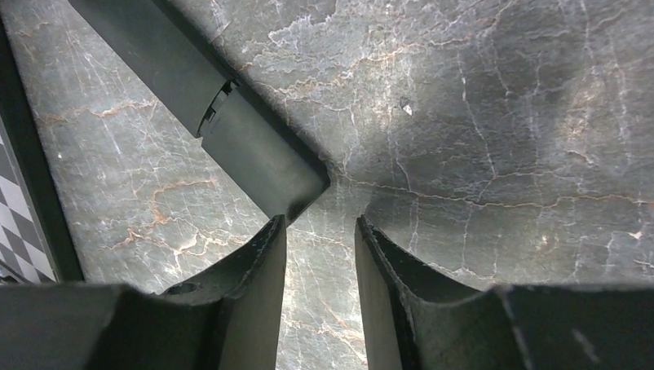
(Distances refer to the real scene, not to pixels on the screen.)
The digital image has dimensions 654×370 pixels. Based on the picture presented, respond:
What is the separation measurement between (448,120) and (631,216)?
0.197ft

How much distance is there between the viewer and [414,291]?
73mm

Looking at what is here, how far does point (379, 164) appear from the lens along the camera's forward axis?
137mm

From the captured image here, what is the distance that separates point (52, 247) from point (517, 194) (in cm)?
35.2

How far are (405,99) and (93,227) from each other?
279 millimetres

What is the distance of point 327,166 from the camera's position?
149mm

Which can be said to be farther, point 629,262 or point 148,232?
point 148,232

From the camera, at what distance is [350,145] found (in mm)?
140

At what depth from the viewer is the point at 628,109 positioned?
9.5 cm

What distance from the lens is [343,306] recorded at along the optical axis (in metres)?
0.180

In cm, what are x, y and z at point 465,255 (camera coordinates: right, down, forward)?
(5.3, 2.7, 13.6)

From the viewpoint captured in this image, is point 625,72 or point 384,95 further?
point 384,95

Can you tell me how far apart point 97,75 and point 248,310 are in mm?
194

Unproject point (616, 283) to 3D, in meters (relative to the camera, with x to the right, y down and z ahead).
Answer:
(0.094, 0.032, 0.114)

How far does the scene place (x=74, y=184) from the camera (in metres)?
0.269

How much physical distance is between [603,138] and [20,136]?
1.102ft

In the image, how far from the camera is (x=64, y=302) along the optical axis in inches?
1.31

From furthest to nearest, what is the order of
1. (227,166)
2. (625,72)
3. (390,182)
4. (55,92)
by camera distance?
1. (55,92)
2. (227,166)
3. (390,182)
4. (625,72)

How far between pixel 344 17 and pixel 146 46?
90mm

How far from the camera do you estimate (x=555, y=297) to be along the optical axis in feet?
0.112

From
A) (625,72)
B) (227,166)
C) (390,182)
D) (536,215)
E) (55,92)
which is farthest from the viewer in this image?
(55,92)

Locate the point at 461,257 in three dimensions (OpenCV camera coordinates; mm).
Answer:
(52, 28, 137)

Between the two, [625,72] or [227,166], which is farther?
[227,166]
